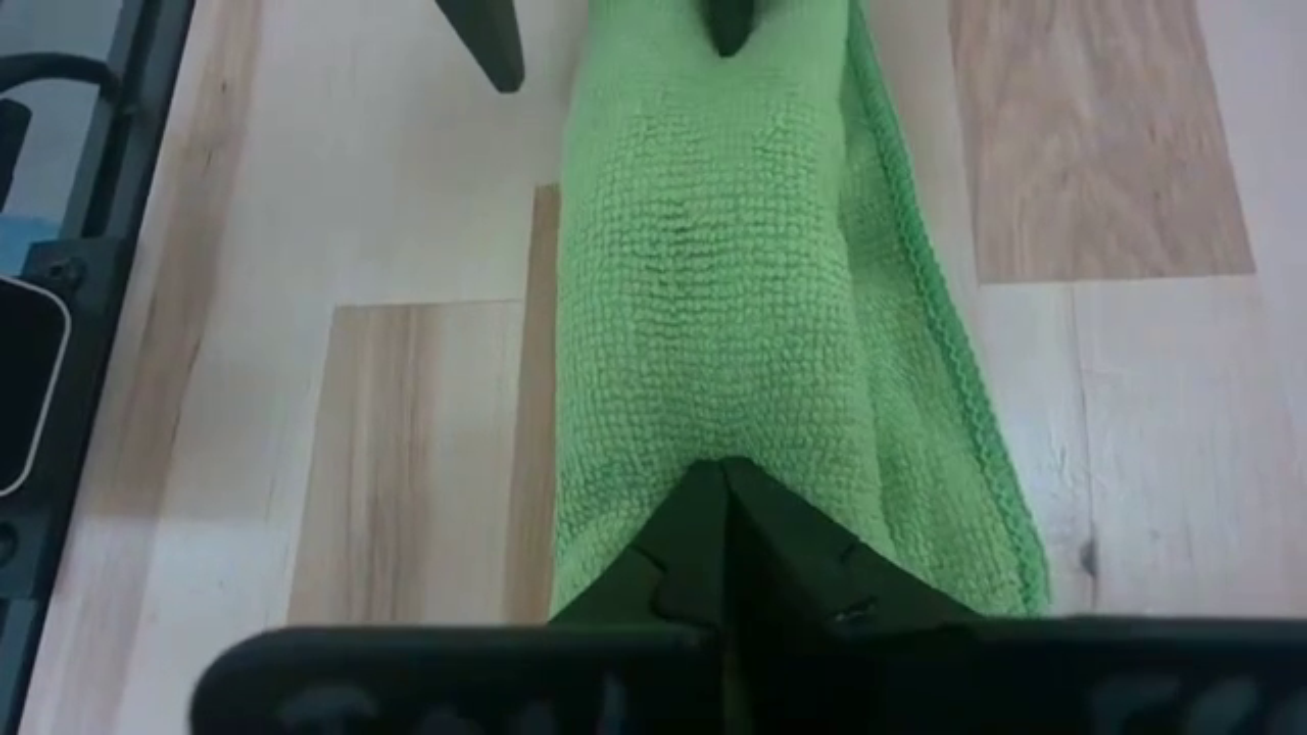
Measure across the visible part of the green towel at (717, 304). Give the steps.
True size ≈ 6.3 cm
Edges: (561, 303), (953, 307)
Size in pixels = sqrt((953 - 561)^2 + (307 - 303)^2) = 392 px
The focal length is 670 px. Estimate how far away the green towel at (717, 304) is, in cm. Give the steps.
Depth = focal length * true size / size in pixels = 670 * 6.3 / 392 = 10.8 cm
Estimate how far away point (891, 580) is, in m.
0.066
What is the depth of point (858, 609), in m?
0.060
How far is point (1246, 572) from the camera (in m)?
0.089
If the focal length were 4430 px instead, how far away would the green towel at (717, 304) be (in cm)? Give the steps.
Depth = focal length * true size / size in pixels = 4430 * 6.3 / 392 = 71.2 cm
